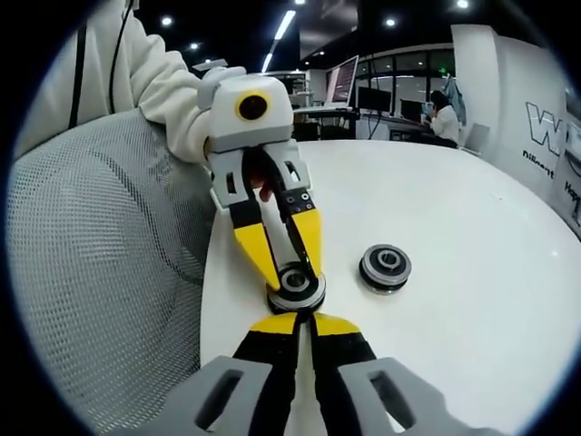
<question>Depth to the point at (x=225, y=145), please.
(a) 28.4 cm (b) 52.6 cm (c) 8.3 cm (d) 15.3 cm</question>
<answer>d</answer>
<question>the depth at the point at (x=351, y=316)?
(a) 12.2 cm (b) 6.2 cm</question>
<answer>a</answer>
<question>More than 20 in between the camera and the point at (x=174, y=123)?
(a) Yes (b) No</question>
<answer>b</answer>
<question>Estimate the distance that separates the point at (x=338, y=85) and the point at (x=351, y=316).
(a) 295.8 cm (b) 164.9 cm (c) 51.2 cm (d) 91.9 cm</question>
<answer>d</answer>
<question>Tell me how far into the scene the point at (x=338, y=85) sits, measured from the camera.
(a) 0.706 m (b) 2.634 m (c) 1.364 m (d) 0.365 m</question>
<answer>a</answer>
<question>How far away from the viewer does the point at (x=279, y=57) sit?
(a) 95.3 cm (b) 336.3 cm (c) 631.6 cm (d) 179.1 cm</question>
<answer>b</answer>
